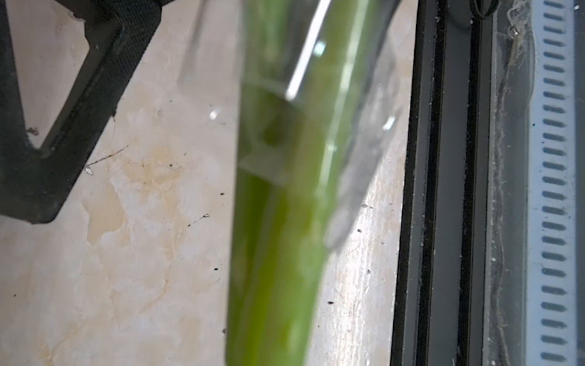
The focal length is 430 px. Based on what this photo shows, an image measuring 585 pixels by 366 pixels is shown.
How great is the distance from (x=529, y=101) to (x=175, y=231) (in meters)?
0.295

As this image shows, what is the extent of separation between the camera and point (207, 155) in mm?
313

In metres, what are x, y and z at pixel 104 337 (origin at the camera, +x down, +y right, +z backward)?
(0.098, -0.129, -0.278)

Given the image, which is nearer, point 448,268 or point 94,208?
point 94,208

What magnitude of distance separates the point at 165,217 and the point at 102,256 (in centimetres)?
5.0

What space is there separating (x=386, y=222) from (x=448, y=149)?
75 millimetres

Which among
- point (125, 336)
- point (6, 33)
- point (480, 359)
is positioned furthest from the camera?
point (480, 359)

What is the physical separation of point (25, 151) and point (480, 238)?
32.7 cm

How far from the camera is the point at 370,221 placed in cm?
33.1

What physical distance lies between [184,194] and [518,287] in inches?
9.93

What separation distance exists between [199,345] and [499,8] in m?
0.343

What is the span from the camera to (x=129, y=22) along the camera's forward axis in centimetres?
12.2

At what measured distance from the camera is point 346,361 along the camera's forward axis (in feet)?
1.022

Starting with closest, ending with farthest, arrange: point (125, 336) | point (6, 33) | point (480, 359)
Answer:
point (6, 33) → point (125, 336) → point (480, 359)

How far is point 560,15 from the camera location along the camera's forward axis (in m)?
0.394

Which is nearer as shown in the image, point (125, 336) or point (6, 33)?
point (6, 33)

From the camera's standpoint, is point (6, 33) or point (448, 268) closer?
point (6, 33)

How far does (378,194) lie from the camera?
33.6 centimetres

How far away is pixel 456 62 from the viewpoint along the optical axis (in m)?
0.368

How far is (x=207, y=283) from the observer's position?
0.979 feet

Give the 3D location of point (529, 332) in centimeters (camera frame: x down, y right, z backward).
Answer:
(10.0, 16.6, -34.2)

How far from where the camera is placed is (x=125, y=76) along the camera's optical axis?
0.117m

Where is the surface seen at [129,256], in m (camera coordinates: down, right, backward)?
(0.048, -0.116, -0.289)
